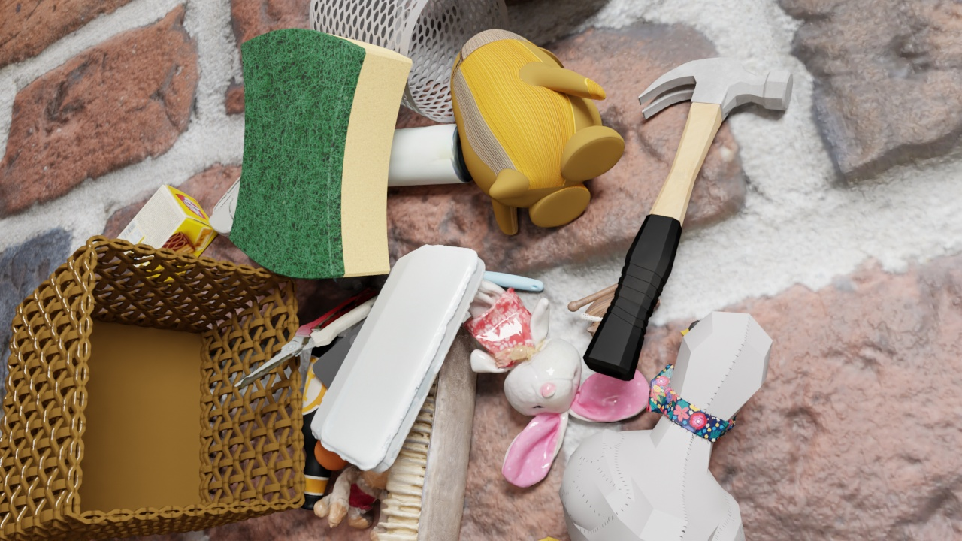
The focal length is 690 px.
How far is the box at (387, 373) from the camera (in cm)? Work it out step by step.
Edges: (452, 246), (344, 460)
Physical size parallel to the image plane ≈ 22.3 cm
Size in pixels = √((452 - 344)² + (460 - 246)²) = 240 px
Distance = focal length · physical size / size in pixels = 690 · 22.3 / 240 = 64.1 cm
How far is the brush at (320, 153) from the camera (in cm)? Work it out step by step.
Edges: (318, 31), (318, 279)
Physical size parallel to the image plane ≈ 26.4 cm
Size in pixels = 279 - 31 = 248 px
Distance = focal length · physical size / size in pixels = 690 · 26.4 / 248 = 73.5 cm
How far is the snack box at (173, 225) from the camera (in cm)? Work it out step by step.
Edges: (179, 189), (133, 244)
Physical size parallel to the image plane ≈ 9.6 cm
Size in pixels = √((179 - 133)² + (244 - 189)²) = 72 px
Distance = focal length · physical size / size in pixels = 690 · 9.6 / 72 = 92.0 cm
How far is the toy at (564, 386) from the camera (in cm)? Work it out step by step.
Edges: (487, 279), (584, 420)
Physical size parallel to the image plane ≈ 16.0 cm
Size in pixels = √((584 - 487)² + (420 - 279)²) = 171 px
Distance = focal length · physical size / size in pixels = 690 · 16.0 / 171 = 64.6 cm
